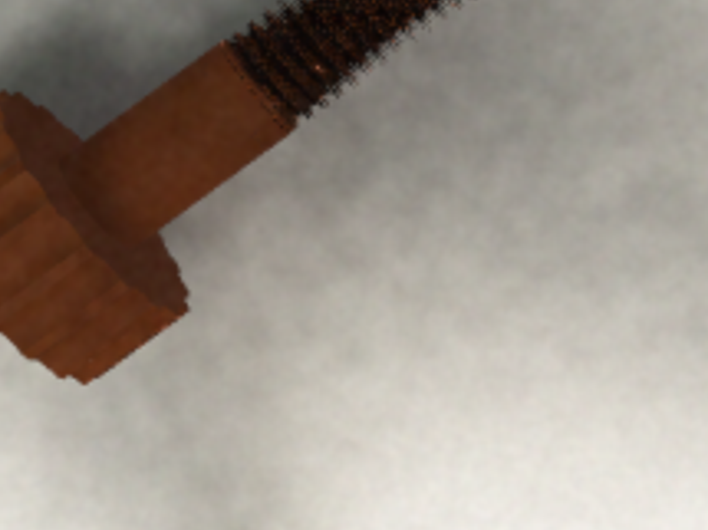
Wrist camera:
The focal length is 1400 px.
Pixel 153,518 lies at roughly 146 mm from the camera.
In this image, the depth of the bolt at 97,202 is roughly 121 mm.
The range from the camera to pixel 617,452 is 146 mm.
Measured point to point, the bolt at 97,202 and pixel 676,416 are 63 mm apart.
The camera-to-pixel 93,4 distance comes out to 134 mm.
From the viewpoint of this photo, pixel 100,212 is 121 mm away.
